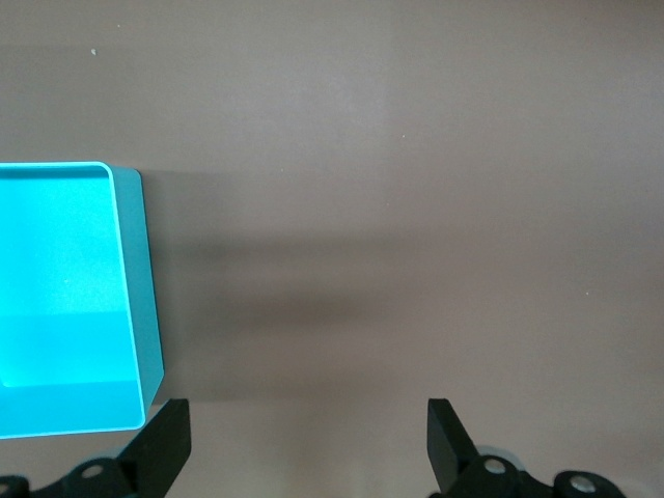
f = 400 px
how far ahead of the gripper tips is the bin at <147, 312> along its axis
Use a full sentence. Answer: Looking down the gripper's axis, the fingertips are behind the bin at <147, 312> by 348 millimeters.
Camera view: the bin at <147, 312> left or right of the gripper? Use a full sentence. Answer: Relative to my fingers, the bin at <147, 312> is on my left.
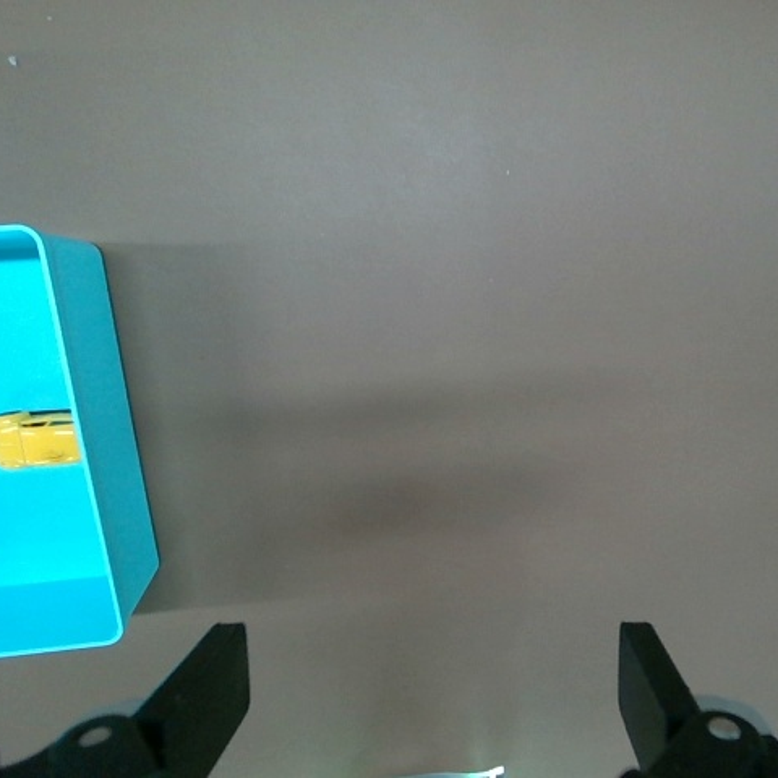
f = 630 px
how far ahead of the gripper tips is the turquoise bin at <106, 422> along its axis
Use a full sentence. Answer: Looking down the gripper's axis, the fingertips are behind the turquoise bin by 332 millimeters.
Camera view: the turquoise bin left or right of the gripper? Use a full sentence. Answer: Relative to my fingers, the turquoise bin is on my left.
